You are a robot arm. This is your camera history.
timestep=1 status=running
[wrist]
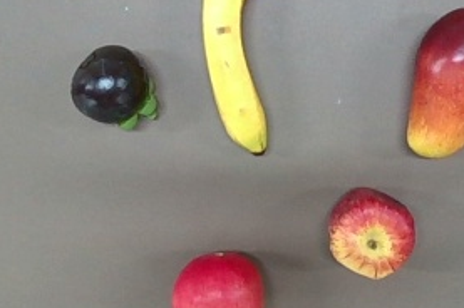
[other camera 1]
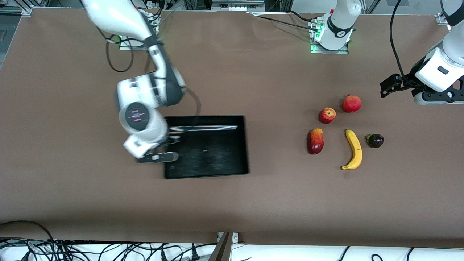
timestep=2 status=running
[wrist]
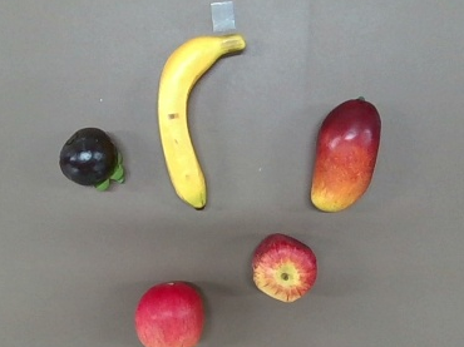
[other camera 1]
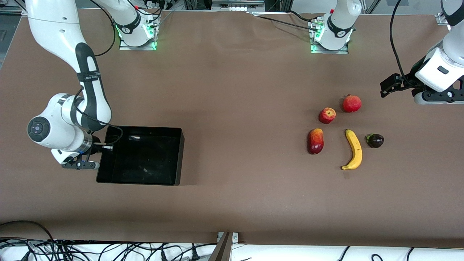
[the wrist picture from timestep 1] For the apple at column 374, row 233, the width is 7 cm.
